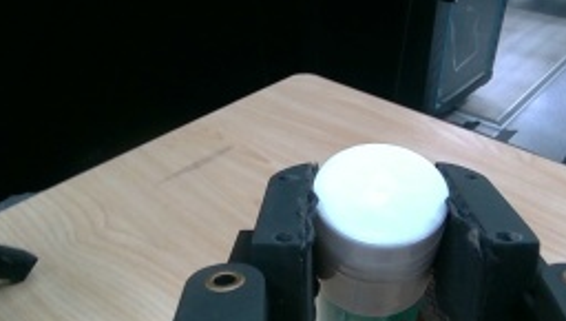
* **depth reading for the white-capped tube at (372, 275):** 7.9 cm
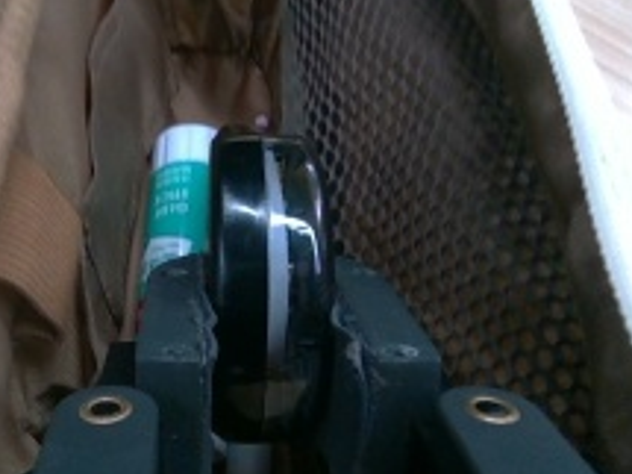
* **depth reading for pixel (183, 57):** 22.6 cm
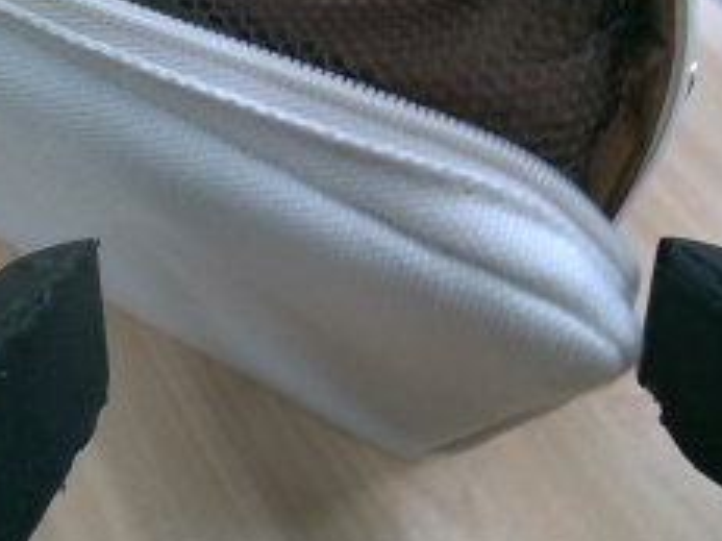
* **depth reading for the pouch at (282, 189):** 8.6 cm
